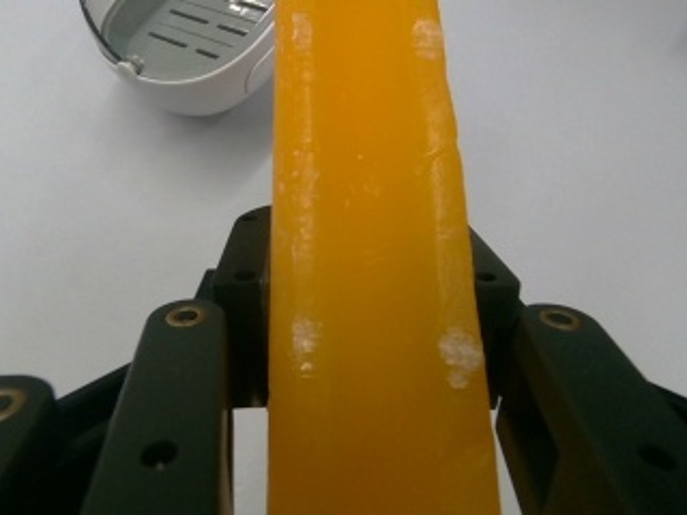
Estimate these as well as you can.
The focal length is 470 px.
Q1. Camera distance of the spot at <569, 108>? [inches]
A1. Roughly 10.3 in from the viewpoint.

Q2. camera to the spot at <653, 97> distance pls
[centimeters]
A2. I'd say 26.9 cm.

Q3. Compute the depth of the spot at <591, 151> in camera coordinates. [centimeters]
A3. Maybe 25.4 cm.

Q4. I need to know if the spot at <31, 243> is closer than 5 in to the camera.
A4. No.

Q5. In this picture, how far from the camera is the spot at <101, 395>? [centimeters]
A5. It's 6.9 cm away.

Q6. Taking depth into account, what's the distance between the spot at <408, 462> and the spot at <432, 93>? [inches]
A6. It comes to 2.6 in.

